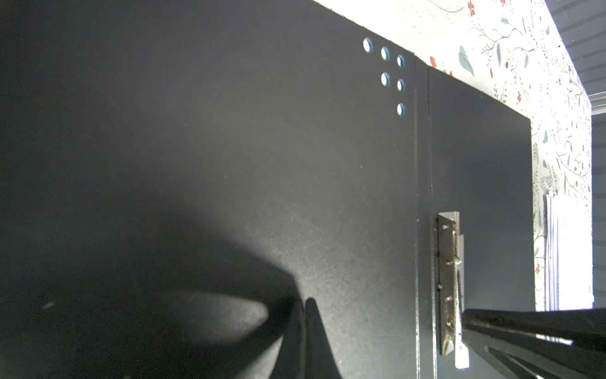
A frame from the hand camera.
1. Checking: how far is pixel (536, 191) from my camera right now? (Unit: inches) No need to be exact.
12
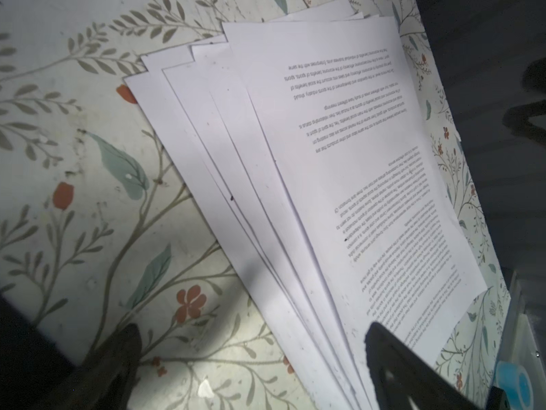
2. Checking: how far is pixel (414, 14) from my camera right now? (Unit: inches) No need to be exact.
12
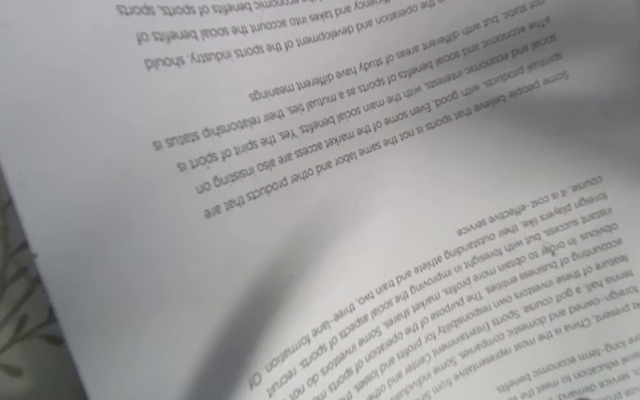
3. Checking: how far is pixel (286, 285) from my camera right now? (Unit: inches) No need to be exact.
5
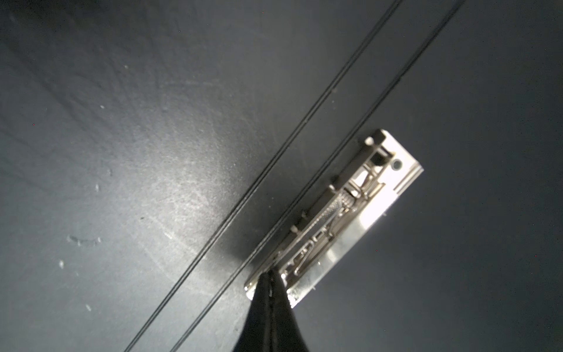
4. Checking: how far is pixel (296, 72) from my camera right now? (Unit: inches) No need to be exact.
3
